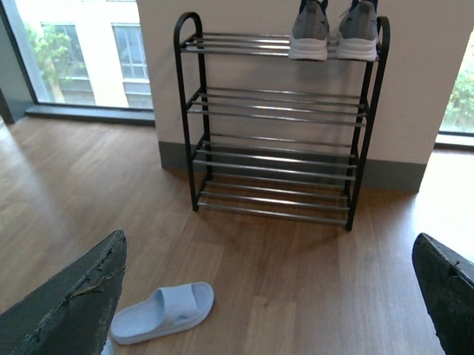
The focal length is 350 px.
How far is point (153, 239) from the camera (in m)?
0.96
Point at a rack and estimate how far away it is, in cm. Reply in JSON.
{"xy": [326, 188], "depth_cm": 117.2}
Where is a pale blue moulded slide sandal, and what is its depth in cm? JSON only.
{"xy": [174, 308], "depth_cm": 74.8}
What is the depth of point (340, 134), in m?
1.15
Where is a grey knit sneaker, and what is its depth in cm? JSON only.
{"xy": [312, 28], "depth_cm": 72.5}
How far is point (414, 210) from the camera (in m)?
1.06
